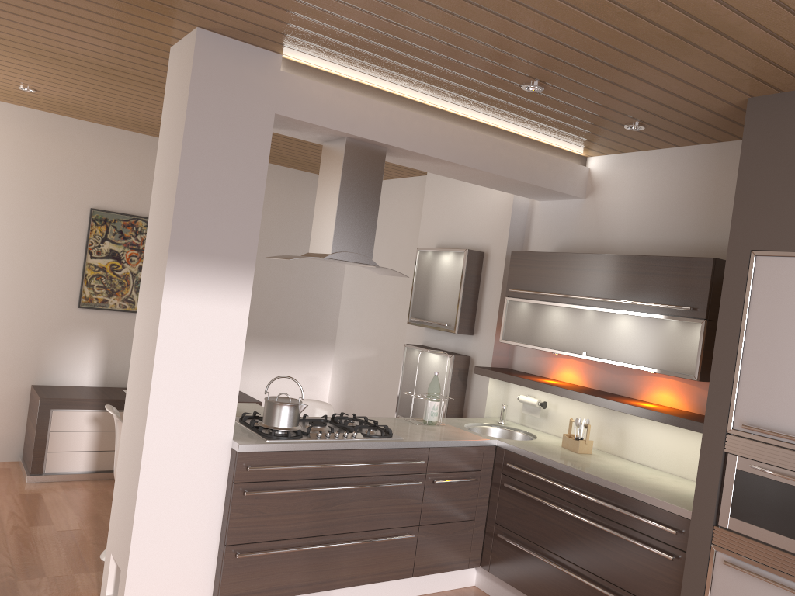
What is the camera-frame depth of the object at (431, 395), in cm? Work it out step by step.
Opposite edges: (435, 372), (430, 424)
Physical span across the view: about 32.4 cm
Apparent span = sqrt((435 - 430)^2 + (424 - 372)^2) = 52 px
Focal length: about 690 px
Distance = focal length * physical span / apparent span = 690 * 32.4 / 52 = 429.9 cm
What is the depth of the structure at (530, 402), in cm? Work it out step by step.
Opposite edges: (517, 397), (547, 405)
Physical span across the view: about 20.4 cm
Apparent span = sqrt((547 - 517)^2 + (405 - 397)^2) = 31 px
Distance = focal length * physical span / apparent span = 690 * 20.4 / 31 = 454.1 cm
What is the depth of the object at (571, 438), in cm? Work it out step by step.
Opposite edges: (574, 419), (574, 452)
Physical span across the view: about 19.0 cm
Apparent span = 452 - 419 = 33 px
Distance = focal length * physical span / apparent span = 690 * 19.0 / 33 = 397.3 cm
